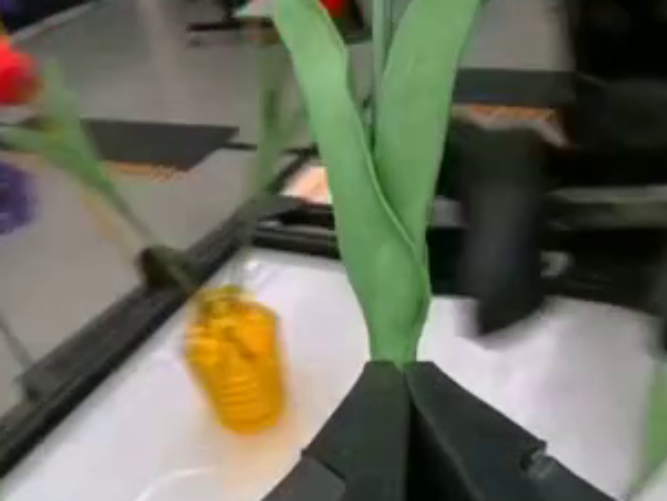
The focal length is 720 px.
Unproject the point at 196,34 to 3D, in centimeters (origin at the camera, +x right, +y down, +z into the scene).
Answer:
(-95.2, -149.0, 502.6)

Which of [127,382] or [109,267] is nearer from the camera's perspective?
[127,382]

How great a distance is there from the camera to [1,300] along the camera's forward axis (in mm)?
2557

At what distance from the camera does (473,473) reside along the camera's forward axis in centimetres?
6.9

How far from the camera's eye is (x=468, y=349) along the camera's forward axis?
583 mm

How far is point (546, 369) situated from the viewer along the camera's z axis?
0.55m

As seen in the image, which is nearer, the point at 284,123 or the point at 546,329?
the point at 284,123

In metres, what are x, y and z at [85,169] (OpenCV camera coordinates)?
(-0.160, -0.052, 0.466)

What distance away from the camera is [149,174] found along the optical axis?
3.23 meters

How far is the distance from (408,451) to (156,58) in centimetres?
490.3

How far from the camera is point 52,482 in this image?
1.755 feet

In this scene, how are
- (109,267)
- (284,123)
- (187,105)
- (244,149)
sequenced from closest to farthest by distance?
(284,123)
(109,267)
(244,149)
(187,105)

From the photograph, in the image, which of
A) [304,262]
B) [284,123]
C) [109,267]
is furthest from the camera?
[109,267]

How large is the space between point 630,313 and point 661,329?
48.0cm

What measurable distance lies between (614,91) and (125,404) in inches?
19.47

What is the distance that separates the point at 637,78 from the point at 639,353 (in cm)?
38.2

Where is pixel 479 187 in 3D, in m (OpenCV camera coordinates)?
(0.042, -0.018, 0.206)

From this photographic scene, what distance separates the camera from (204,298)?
532 mm

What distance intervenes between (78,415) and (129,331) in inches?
3.78

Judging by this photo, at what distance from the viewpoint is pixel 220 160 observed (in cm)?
321.5

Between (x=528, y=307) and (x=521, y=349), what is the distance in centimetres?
40.5

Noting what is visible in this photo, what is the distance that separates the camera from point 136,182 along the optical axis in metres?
3.19

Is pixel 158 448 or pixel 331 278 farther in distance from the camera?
pixel 331 278
